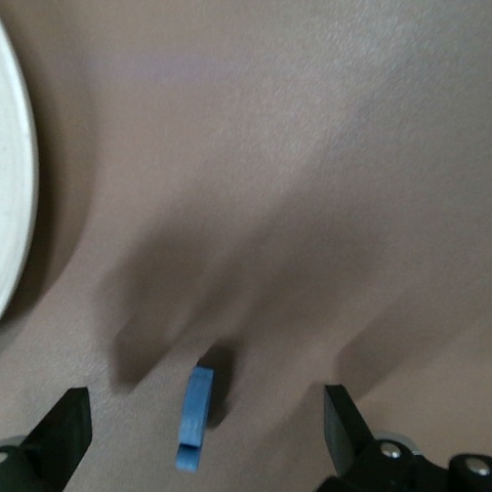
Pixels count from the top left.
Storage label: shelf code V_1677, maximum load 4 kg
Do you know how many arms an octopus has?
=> An octopus has eight arms.
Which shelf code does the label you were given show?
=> The label shows shelf code V_1677.
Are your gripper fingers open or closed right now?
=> Open, with a wide gap.
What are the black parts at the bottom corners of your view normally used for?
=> They are gripper fingers, used for grasping and holding objects.
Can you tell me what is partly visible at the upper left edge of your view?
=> It is a white object with a curved rim, possibly a plate.
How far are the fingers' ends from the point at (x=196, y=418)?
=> 2.5 cm
